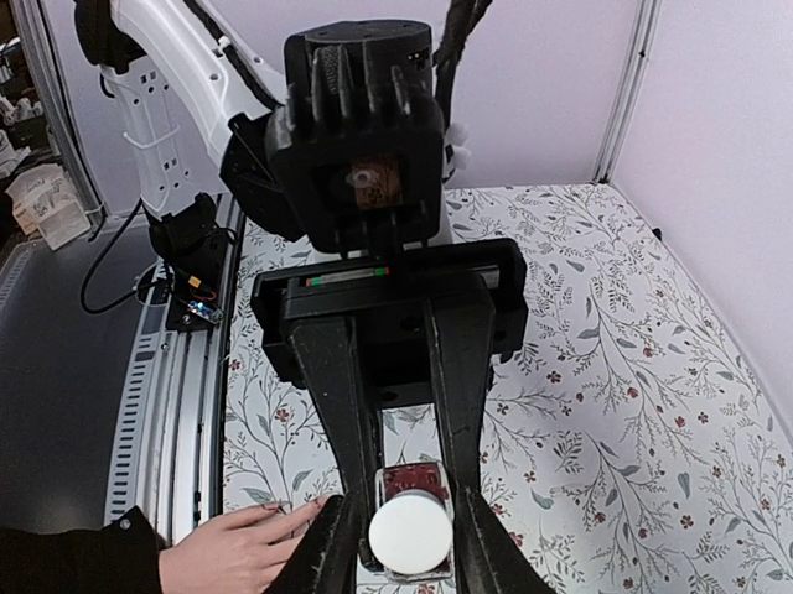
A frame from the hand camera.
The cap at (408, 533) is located 0.025 m from the end effector's fingertips.
